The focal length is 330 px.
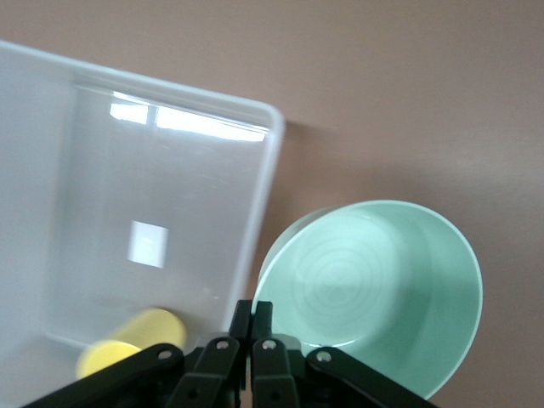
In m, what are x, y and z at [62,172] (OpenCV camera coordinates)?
(-0.228, -0.037, 0.352)

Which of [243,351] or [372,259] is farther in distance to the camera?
[372,259]

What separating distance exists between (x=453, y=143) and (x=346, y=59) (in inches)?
5.15

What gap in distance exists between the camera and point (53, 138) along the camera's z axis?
0.34m

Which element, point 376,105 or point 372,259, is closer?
point 372,259

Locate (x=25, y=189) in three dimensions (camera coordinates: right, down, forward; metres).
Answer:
(-0.243, -0.018, 0.318)

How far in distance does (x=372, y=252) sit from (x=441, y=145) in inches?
6.82

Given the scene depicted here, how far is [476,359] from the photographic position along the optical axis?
1.146ft

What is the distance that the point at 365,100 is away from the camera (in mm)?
315

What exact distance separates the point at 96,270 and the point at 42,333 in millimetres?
109

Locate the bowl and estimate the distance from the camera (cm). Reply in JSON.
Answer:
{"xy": [373, 280], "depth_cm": 21.0}

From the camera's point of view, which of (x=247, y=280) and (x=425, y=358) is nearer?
(x=425, y=358)

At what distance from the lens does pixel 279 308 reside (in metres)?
0.20

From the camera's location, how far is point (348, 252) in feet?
0.68

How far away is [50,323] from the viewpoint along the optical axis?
386mm

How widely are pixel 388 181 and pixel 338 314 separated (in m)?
0.16

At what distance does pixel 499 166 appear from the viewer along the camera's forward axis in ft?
1.04

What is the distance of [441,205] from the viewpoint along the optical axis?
0.33m

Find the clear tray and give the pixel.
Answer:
[264,161]
